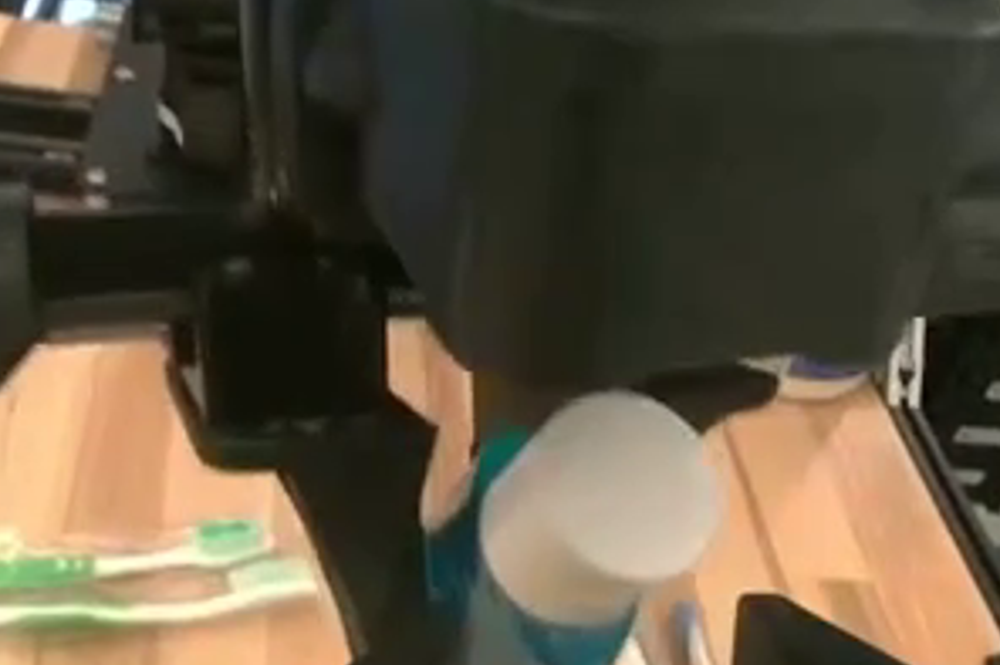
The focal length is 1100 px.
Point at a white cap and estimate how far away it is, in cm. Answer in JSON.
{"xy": [599, 508], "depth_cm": 11.6}
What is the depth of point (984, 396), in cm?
74.1
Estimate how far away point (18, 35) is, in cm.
66.7
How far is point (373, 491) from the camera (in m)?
0.147
